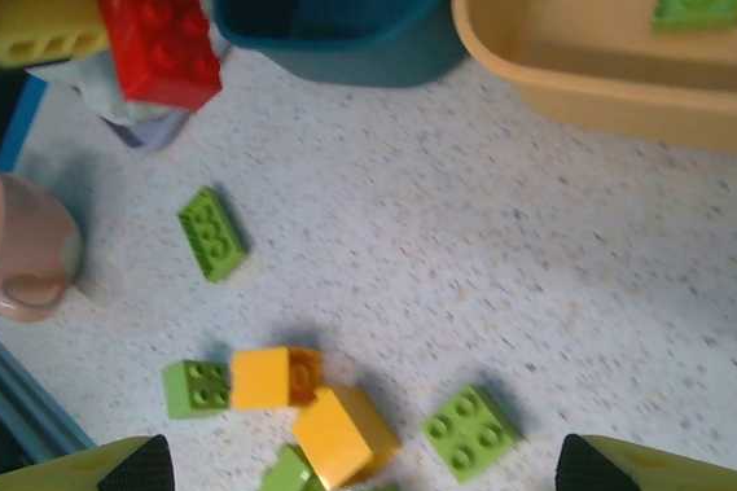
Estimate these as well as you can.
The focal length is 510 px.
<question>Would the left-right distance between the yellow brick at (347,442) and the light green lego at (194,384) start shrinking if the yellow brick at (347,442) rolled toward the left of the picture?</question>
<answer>Yes</answer>
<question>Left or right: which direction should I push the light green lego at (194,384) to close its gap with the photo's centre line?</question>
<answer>Right</answer>
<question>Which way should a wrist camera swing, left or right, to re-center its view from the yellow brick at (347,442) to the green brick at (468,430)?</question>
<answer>Right</answer>
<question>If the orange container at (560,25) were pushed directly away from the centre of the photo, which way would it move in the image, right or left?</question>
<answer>Right</answer>
